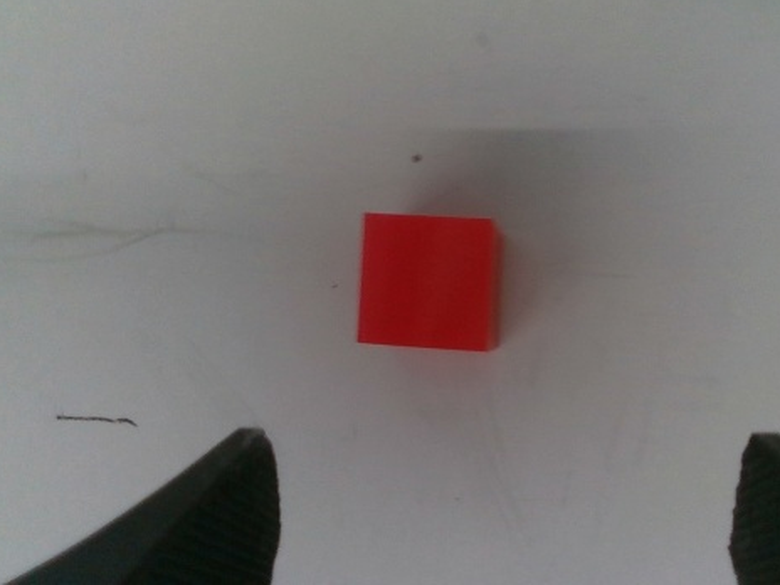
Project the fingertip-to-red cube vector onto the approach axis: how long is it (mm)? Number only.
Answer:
166
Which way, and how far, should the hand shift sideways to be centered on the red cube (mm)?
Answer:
21 left
